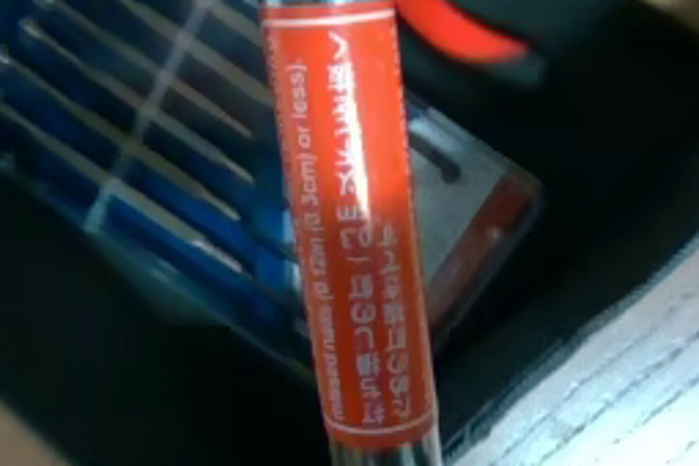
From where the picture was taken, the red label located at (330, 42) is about 2.7 in away.
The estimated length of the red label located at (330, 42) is 1.4 in.
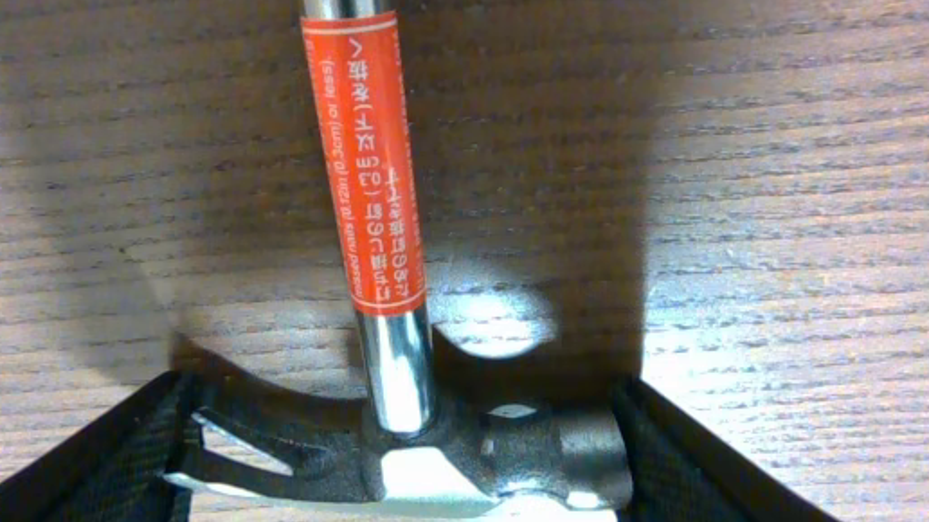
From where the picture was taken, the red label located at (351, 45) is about 2.5 in away.
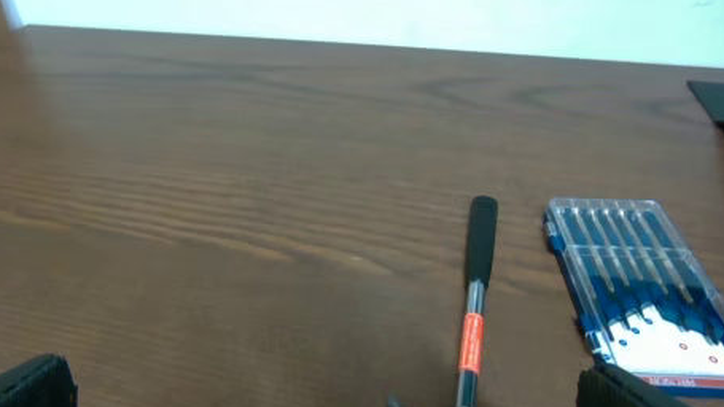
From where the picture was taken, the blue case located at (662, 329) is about 10.4 in away.
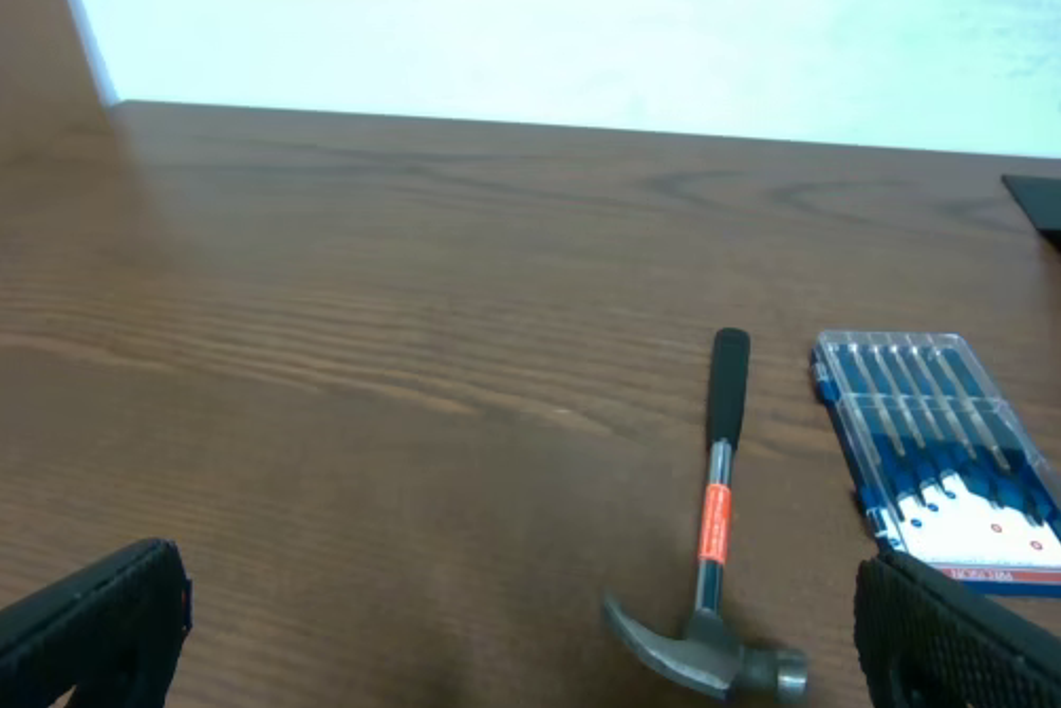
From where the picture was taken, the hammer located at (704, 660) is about 8.3 in away.
